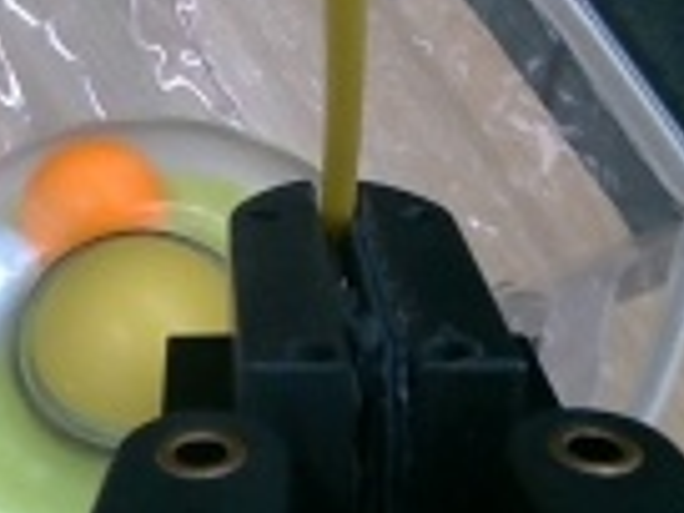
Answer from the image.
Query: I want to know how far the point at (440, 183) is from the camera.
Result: Its depth is about 0.504 meters.
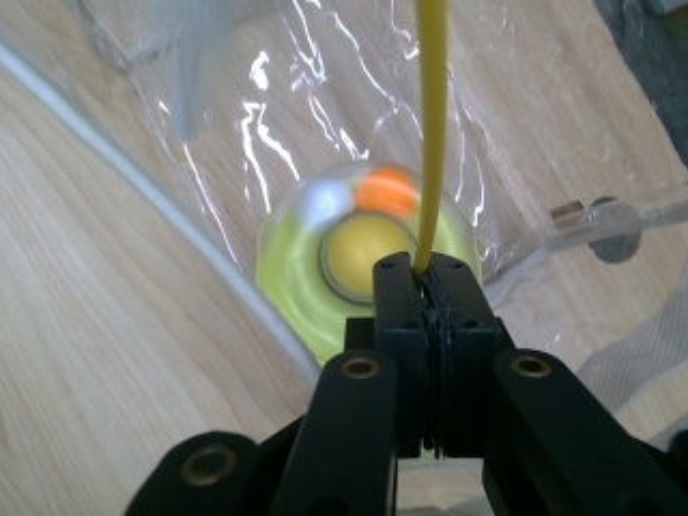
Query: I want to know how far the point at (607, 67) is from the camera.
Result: Its depth is about 0.338 meters.
